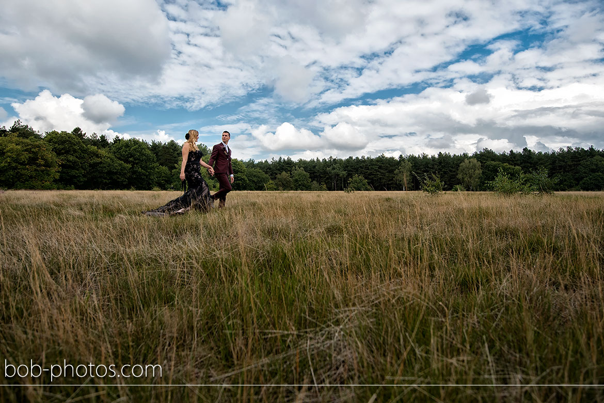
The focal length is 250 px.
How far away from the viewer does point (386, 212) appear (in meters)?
5.39

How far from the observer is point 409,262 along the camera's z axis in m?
2.34

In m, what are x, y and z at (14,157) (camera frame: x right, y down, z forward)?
(-39.70, -6.03, 34.56)

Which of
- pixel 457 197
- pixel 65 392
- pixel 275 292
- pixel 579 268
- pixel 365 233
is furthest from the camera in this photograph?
pixel 457 197

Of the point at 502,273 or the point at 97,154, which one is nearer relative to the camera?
the point at 502,273

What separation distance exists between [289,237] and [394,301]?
1.97 metres

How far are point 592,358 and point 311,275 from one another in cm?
158

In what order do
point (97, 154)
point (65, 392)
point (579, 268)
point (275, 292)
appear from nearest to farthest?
point (65, 392), point (275, 292), point (579, 268), point (97, 154)

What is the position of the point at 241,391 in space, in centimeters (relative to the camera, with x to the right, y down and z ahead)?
(-27, 84, 111)

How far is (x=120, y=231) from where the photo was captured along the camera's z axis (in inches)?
154

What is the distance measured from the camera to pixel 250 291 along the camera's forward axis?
68.0 inches

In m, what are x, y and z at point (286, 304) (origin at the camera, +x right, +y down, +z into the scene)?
(-0.11, 0.72, 1.74)

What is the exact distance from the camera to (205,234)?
12.1ft

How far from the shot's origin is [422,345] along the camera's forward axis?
1307 mm

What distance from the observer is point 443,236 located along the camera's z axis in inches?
129

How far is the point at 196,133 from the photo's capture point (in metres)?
7.04

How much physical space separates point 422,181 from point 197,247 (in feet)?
39.2

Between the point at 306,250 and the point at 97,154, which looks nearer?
the point at 306,250

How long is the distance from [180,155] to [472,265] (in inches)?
3124

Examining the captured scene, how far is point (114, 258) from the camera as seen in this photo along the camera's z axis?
2.65 meters

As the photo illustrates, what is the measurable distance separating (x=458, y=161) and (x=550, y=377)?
91976 mm

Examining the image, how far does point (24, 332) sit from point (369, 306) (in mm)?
2107

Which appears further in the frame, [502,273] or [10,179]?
[10,179]
